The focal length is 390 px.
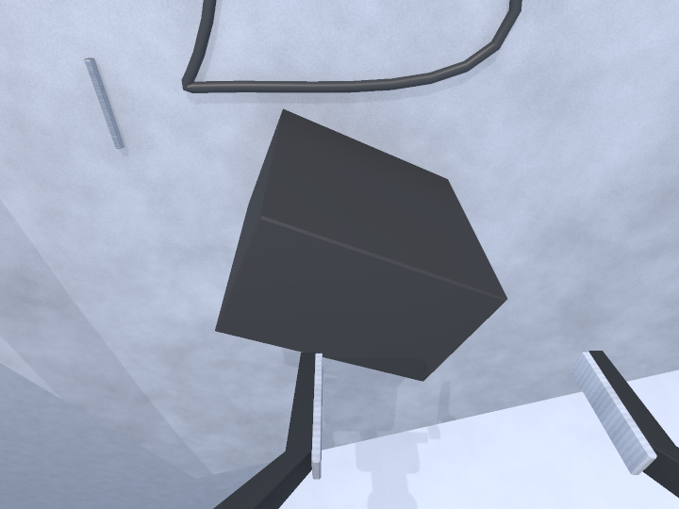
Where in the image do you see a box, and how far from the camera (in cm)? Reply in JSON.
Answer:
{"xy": [356, 257], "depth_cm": 13.5}

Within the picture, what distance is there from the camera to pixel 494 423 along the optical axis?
1.939ft

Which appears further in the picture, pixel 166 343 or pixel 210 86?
pixel 166 343

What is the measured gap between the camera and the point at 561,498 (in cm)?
49.7

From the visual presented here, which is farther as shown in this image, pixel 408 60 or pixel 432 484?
pixel 432 484

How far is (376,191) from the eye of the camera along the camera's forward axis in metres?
0.172

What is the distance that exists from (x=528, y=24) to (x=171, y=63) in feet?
0.538

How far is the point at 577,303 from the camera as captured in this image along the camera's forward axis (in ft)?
0.980

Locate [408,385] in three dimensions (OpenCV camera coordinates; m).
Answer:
(0.064, 0.121, 0.363)

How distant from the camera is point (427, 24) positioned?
17.5 centimetres

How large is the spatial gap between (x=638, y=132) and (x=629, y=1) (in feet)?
0.226

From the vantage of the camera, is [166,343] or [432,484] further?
[432,484]

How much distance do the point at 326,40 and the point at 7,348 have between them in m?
0.335

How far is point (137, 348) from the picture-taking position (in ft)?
1.033

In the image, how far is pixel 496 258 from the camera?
0.267m

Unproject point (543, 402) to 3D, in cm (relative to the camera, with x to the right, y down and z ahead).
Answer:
(30.4, 22.0, 58.6)

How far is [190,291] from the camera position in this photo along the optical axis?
277 millimetres

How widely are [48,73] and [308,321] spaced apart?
0.168m
